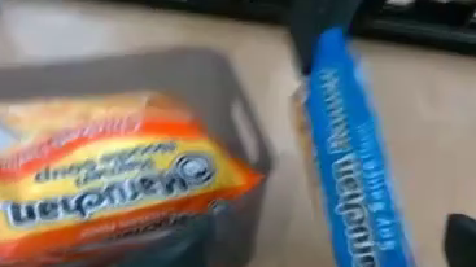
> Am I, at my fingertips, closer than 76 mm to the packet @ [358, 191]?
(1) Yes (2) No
(1) Yes
